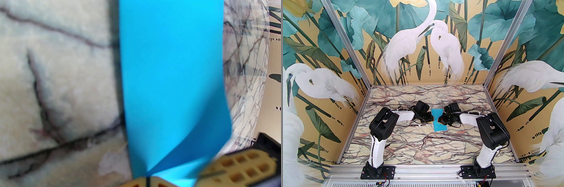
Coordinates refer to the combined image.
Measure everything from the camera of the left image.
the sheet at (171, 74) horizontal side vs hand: right
